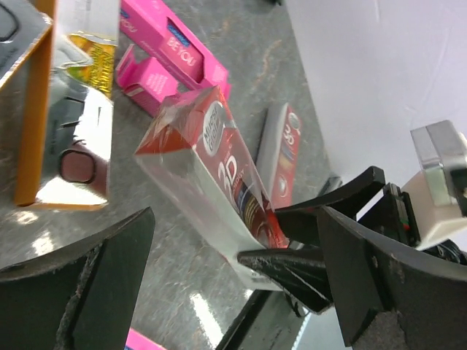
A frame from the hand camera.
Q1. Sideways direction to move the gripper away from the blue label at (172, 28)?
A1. right

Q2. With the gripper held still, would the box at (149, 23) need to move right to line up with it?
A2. yes

